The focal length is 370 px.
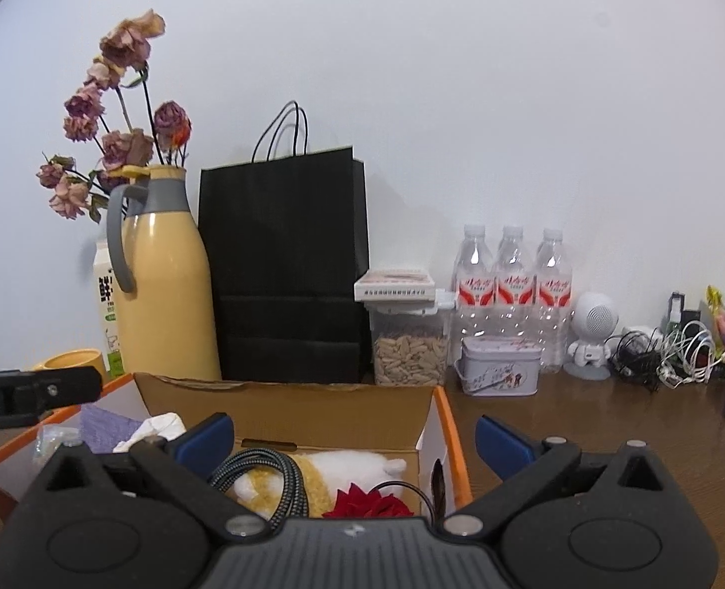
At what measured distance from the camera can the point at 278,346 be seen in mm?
516

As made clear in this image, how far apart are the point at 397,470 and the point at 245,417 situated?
0.574ft

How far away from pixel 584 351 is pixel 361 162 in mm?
453

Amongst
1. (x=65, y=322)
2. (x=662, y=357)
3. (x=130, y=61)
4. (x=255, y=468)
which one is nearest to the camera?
(x=255, y=468)

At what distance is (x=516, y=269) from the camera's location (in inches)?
20.80

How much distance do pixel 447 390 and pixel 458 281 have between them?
0.159 m

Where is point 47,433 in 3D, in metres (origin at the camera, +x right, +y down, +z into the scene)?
(-0.243, 0.100, 0.193)

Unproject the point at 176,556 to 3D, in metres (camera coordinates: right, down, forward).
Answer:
(-0.028, 0.039, 0.040)

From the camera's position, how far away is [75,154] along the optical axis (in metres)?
0.662

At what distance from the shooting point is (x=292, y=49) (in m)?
0.561

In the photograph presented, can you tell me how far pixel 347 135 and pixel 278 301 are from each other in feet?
0.966

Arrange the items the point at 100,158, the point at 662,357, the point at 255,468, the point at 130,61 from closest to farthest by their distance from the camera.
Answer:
the point at 255,468, the point at 130,61, the point at 662,357, the point at 100,158

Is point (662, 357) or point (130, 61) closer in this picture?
point (130, 61)

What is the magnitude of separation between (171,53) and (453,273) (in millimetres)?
732

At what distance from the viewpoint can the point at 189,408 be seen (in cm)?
34.4

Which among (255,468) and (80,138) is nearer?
(255,468)

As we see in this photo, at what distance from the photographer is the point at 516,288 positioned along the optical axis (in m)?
0.514

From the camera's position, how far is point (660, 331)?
0.477 metres

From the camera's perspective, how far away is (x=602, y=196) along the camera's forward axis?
20.34 inches

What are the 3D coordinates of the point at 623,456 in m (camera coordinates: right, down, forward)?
(0.065, 0.038, 0.068)

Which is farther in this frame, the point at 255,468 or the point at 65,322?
the point at 65,322

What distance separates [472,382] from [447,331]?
74mm

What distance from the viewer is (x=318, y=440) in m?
0.334
